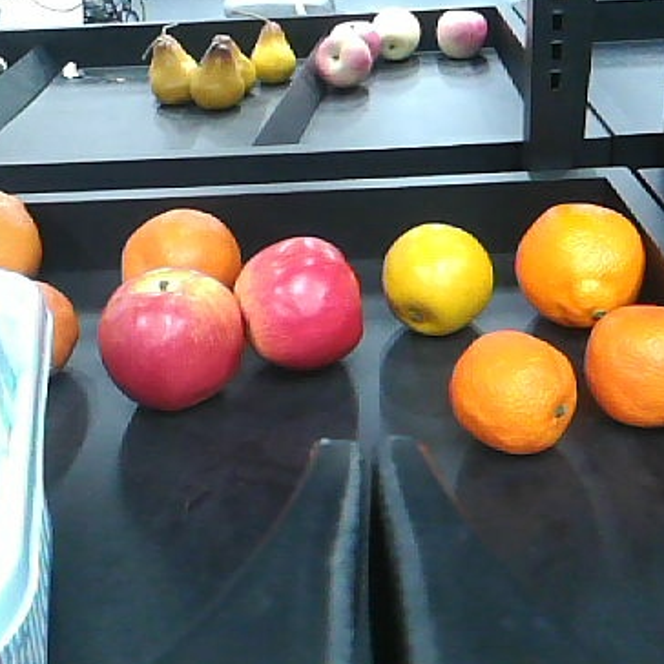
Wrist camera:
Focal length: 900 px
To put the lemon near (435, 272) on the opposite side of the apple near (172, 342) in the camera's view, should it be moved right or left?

Left

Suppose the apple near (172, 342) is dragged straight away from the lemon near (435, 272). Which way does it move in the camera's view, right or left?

Left

